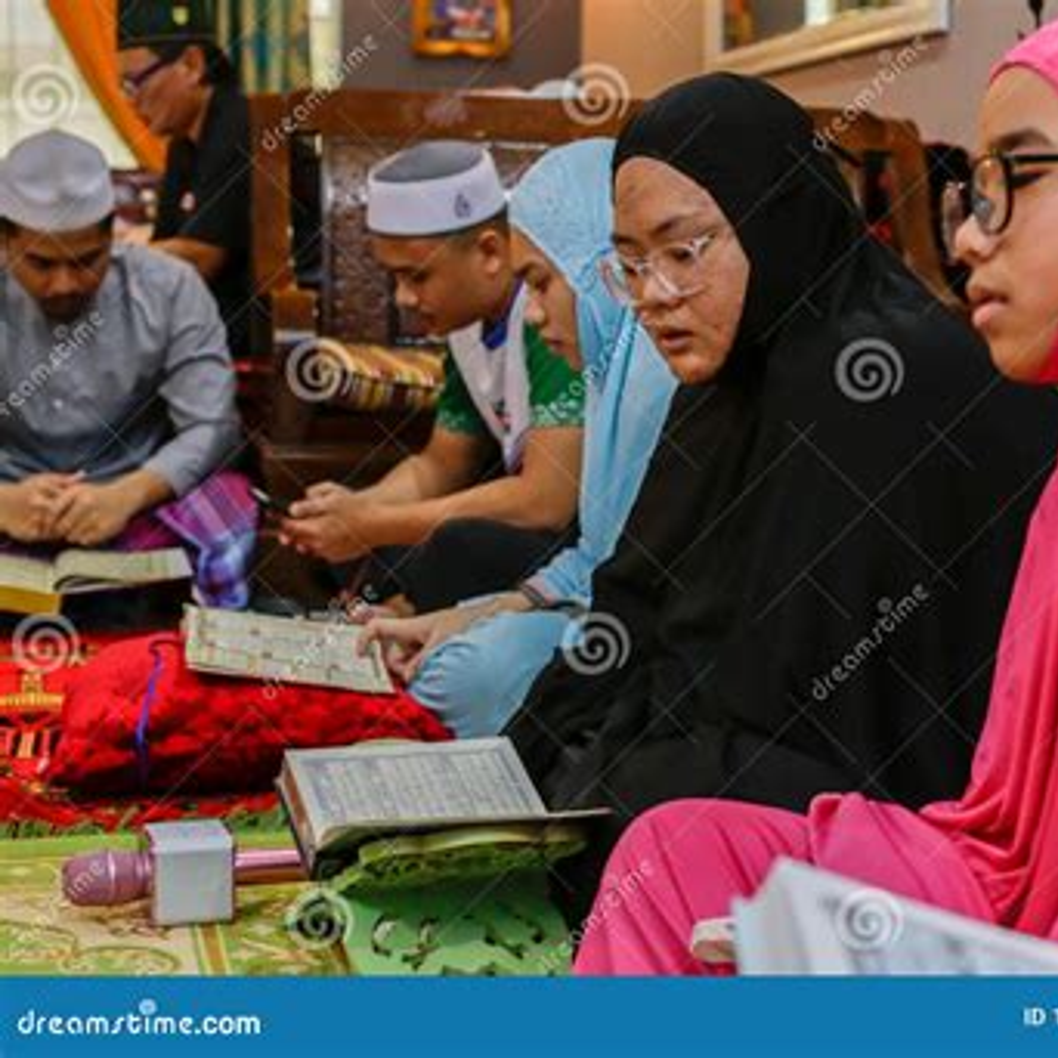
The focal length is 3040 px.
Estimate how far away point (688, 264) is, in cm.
292.1
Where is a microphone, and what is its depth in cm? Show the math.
Pixel: (140, 873)
Opposite edges: (63, 880), (301, 864)
Size in pixels = sqrt((301 - 63)**2 + (880 - 864)**2) = 239 px
True size ~ 23.4 cm
Depth = focal length * true size / size in pixels = 3040 * 23.4 / 239 = 297.6 cm
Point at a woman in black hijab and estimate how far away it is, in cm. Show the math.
Pixel: (787, 496)
Opposite edges: (787, 805), (793, 106)
Size in pixels = sqrt((793 - 787)**2 + (805 - 106)**2) = 699 px
True size ~ 67.0 cm
Depth = focal length * true size / size in pixels = 3040 * 67.0 / 699 = 291.4 cm
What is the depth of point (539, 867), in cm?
291.1
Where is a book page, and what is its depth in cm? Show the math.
Pixel: (412, 784)
Opposite edges: (295, 784), (533, 784)
Size in pixels = 533 - 295 = 238 px
True size ~ 23.5 cm
Depth = focal length * true size / size in pixels = 3040 * 23.5 / 238 = 300.2 cm
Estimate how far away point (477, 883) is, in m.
2.922
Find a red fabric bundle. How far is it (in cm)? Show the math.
Pixel: (205, 725)
Opposite edges: (63, 725), (440, 722)
Size in pixels = sqrt((440 - 63)**2 + (725 - 722)**2) = 377 px
True size ~ 42.0 cm
Depth = focal length * true size / size in pixels = 3040 * 42.0 / 377 = 338.7 cm
